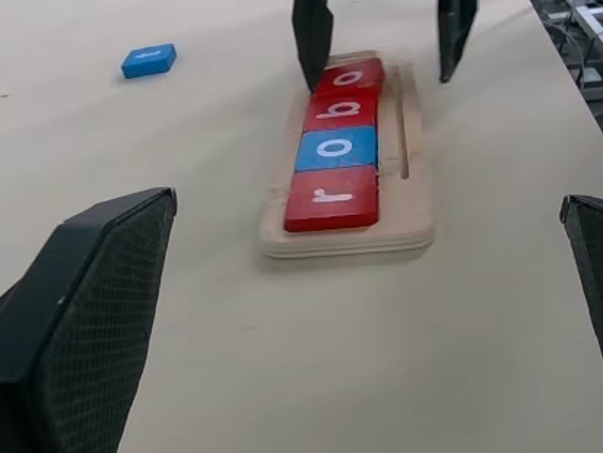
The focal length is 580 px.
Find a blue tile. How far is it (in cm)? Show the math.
Position in the image: (343, 146)
Edge pixels: (298, 153), (376, 144)
Span in pixels = sqrt((376 - 298)**2 + (153 - 144)**2) = 79 px
Actual span ~ 3.4 cm
Distance = focal length * actual span / span in pixels = 580 * 3.4 / 79 = 25.0 cm
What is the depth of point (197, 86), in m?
0.360
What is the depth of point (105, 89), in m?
0.387
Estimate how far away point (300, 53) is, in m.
0.301
